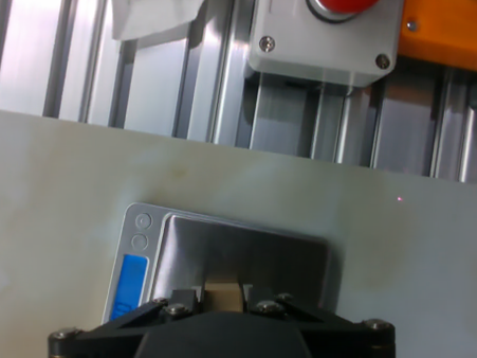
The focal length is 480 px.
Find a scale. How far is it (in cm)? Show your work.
Pixel: (183, 248)
Endpoints: (114, 263), (330, 251)
Apparent size = sqrt((330 - 114)**2 + (263 - 251)**2) = 216 px
Actual size ~ 12.7 cm
Distance = focal length * actual size / apparent size = 480 * 12.7 / 216 = 28.2 cm
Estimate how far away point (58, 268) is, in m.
0.288
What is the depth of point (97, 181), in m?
0.290
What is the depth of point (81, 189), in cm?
28.9
